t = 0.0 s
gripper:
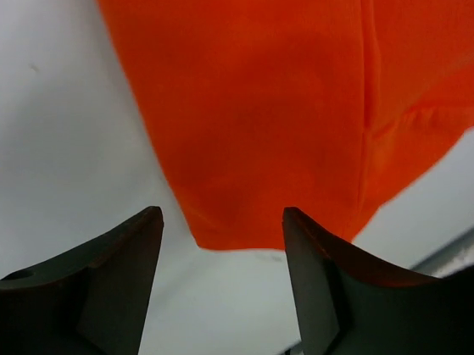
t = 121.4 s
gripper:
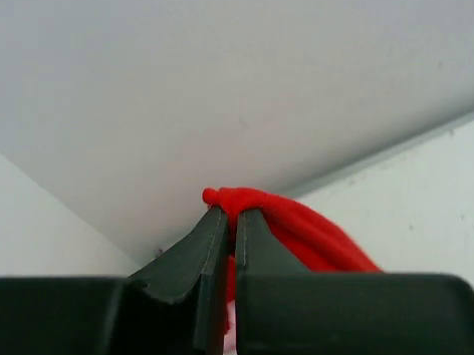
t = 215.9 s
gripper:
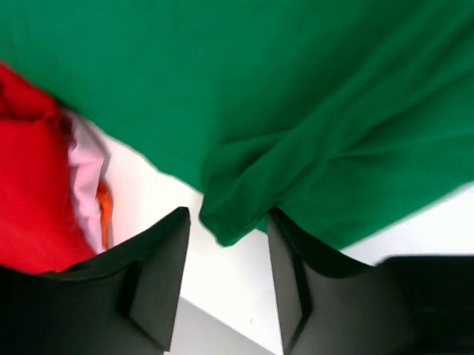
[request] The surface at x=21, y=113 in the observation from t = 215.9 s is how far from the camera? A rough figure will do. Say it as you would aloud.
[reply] nineteen centimetres
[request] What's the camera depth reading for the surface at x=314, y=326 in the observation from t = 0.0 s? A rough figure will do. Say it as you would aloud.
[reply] ten centimetres
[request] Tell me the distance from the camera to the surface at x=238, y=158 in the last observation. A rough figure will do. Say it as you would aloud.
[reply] sixteen centimetres
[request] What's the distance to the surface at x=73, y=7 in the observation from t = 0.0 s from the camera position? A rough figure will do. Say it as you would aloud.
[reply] fifteen centimetres
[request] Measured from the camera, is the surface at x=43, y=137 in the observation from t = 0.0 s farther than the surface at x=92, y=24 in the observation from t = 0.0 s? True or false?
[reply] true
